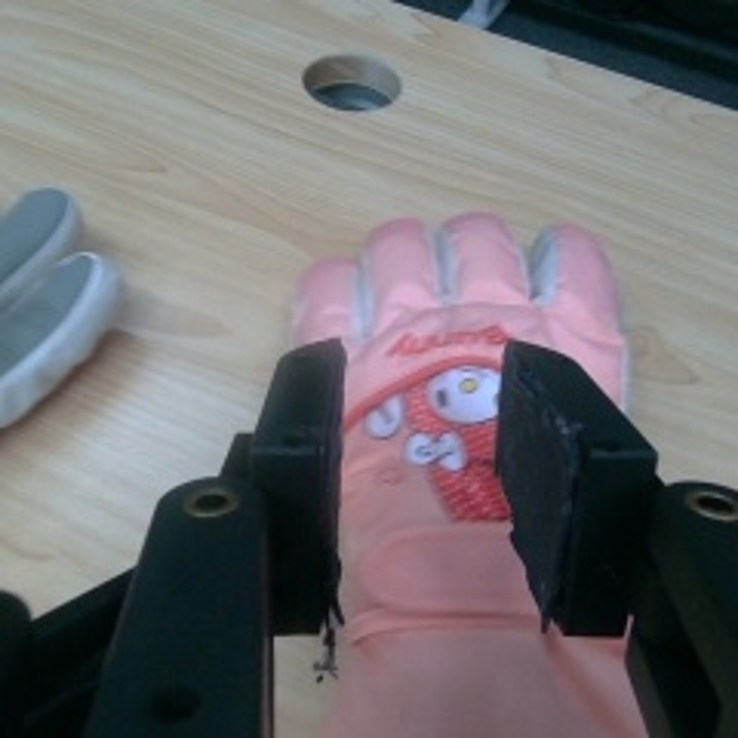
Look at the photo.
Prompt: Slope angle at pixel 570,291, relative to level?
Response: 10°

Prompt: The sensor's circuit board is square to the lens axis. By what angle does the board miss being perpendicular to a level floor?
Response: 55°

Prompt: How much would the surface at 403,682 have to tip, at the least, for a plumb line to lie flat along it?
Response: 56°

